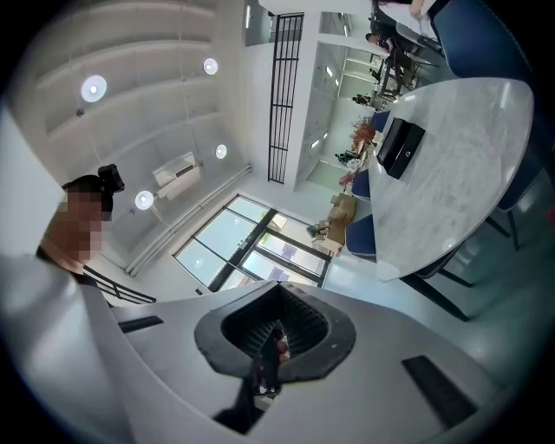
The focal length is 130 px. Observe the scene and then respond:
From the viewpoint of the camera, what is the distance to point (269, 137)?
420.8cm

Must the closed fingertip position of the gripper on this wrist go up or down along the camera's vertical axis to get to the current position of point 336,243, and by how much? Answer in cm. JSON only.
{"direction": "down", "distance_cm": 64.5}

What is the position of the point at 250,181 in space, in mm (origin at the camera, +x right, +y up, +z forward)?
(-1253, 1579, 5543)

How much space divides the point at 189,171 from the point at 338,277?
205.58 inches

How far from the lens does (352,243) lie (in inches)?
22.45

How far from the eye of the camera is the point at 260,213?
4.824 metres

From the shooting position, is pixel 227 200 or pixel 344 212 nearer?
pixel 344 212

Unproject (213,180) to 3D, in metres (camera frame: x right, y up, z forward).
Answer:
(-2.659, 1.511, 4.930)

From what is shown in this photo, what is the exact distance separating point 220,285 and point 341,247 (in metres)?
3.508

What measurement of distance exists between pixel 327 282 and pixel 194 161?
5420 mm

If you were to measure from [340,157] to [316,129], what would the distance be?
2127mm

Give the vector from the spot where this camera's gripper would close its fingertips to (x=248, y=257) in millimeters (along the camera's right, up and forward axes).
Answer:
(-913, -1165, 3704)

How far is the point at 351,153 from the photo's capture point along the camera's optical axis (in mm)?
5387

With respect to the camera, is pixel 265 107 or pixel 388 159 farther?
pixel 265 107

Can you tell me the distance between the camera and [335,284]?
9.081ft

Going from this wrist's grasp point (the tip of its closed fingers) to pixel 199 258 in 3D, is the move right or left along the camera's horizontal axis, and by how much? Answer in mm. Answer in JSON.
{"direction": "left", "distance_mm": 2447}

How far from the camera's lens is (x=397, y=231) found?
0.348 m

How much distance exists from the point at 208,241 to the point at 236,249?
1006 mm

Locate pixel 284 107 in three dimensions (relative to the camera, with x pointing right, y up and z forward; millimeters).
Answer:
(184, 3375, 3333)

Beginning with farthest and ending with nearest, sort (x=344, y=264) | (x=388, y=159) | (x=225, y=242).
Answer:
(x=225, y=242), (x=344, y=264), (x=388, y=159)

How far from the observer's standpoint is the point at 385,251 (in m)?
0.377

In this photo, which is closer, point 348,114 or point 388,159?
point 388,159

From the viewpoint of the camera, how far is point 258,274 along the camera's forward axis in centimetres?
354.8

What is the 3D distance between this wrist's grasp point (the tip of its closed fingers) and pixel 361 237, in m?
0.635

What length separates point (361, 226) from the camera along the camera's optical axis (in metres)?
0.667

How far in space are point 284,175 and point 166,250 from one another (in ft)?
16.409

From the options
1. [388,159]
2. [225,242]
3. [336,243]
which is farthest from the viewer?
[225,242]
